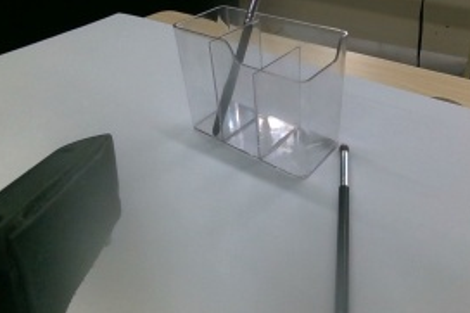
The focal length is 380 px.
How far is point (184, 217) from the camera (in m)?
0.27
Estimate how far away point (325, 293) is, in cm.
21.3
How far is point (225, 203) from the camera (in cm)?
27.4
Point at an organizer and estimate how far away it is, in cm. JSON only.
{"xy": [279, 123], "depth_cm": 27.1}
